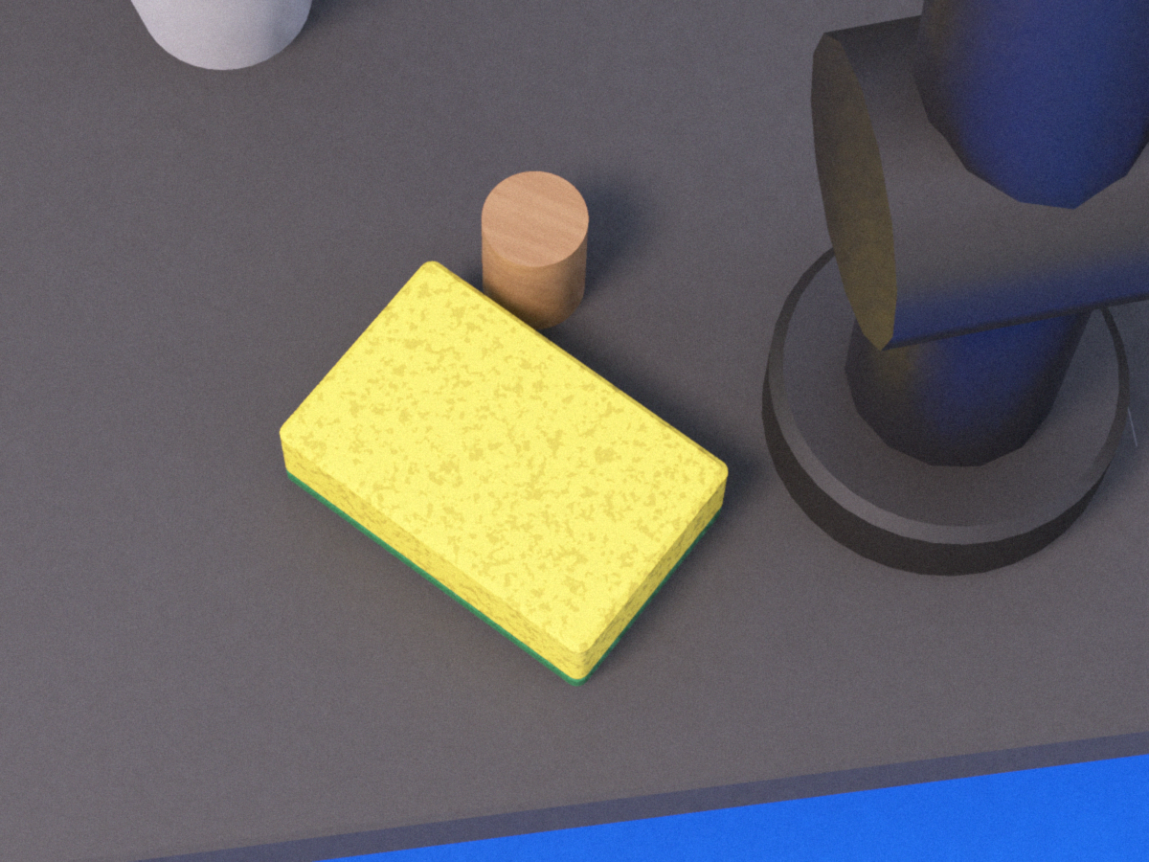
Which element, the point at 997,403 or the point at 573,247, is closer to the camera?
the point at 997,403

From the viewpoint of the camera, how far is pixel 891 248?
29.66 inches

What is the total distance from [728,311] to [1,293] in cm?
22.8

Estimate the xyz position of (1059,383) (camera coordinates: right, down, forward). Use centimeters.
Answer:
(14.0, -1.4, 88.4)

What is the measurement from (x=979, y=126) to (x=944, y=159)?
0.062 feet

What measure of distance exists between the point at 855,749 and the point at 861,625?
1.53 inches

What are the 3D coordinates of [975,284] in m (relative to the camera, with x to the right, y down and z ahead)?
(0.100, -0.036, 0.761)

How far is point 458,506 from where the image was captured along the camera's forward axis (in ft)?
2.94

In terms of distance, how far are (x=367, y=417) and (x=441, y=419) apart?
2.2 centimetres

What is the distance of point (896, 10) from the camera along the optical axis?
1002 mm

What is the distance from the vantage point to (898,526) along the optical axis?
0.90 metres

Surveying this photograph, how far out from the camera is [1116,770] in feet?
5.95

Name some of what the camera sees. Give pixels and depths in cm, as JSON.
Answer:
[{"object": "sponge", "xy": [504, 471], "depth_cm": 89.9}]

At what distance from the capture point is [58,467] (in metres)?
0.93

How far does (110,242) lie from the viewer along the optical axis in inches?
37.94

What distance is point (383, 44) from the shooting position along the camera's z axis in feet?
3.26

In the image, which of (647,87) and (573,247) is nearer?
(573,247)

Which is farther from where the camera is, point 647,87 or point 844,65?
point 647,87
